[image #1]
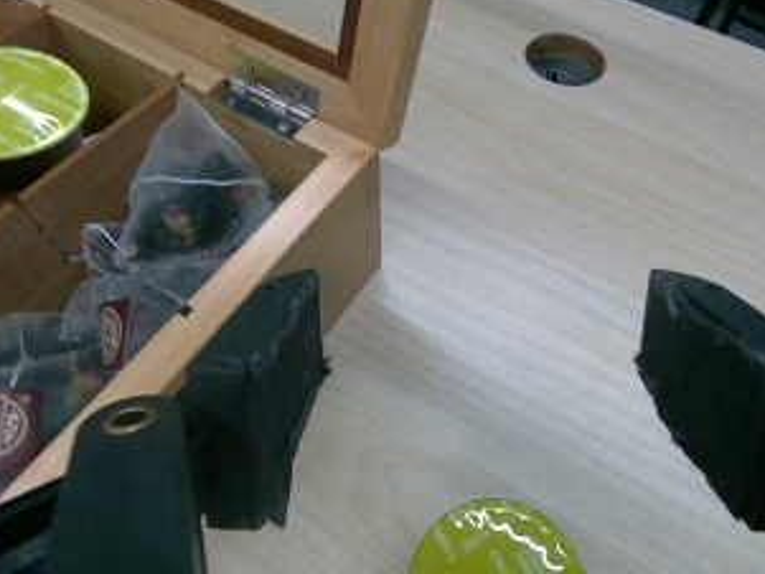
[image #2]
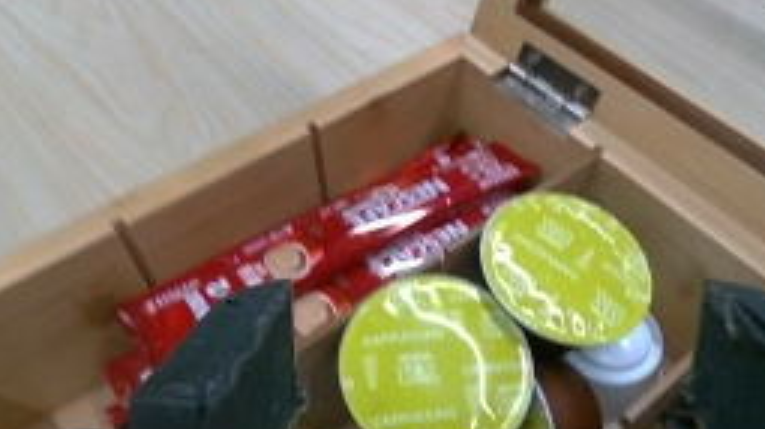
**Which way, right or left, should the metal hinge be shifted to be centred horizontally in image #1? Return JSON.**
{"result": "right"}

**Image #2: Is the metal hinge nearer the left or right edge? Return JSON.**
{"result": "right"}

